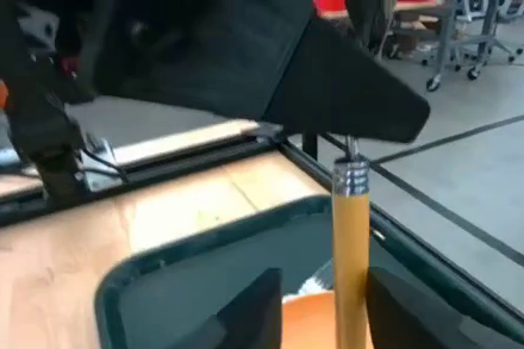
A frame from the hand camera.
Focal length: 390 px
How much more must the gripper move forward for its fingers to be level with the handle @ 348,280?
6 millimetres

